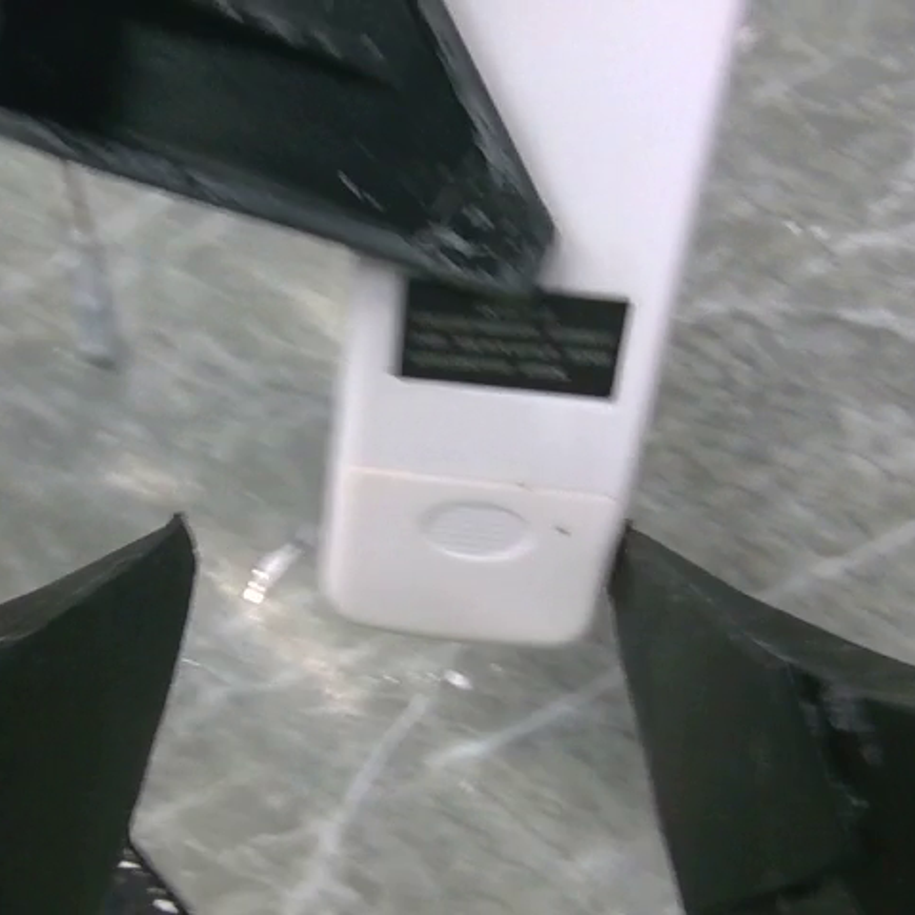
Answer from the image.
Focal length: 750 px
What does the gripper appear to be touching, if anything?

Apparently a white remote-like device

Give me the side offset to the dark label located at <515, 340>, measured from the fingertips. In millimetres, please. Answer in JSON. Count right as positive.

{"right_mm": 20}

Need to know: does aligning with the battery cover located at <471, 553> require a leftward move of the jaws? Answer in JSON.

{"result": false}

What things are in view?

A white remote-like device, dark gripper fingers and a greenish-grey marbled surface

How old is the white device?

The photo can't show how old it is.

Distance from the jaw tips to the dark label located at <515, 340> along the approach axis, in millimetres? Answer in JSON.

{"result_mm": 9}

